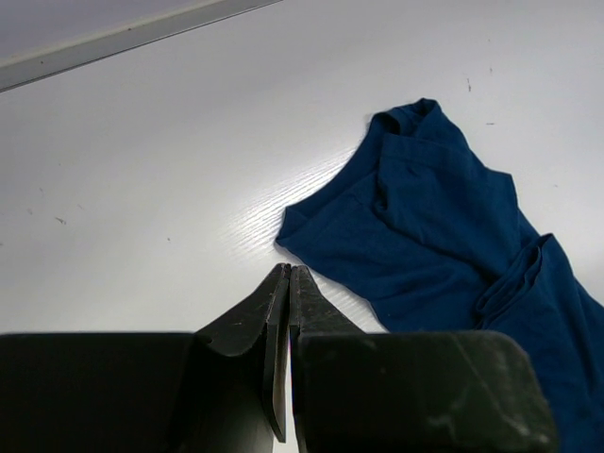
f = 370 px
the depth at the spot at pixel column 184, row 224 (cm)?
Approximately 34.0 cm.
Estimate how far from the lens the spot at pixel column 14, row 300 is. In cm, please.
I'd estimate 29.8 cm.
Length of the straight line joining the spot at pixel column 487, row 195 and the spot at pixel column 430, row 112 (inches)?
It's about 4.3 in.
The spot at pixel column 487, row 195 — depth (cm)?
It's 39.7 cm away.
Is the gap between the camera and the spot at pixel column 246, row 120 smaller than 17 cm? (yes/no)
No
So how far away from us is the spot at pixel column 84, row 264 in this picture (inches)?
Approximately 12.4 in.
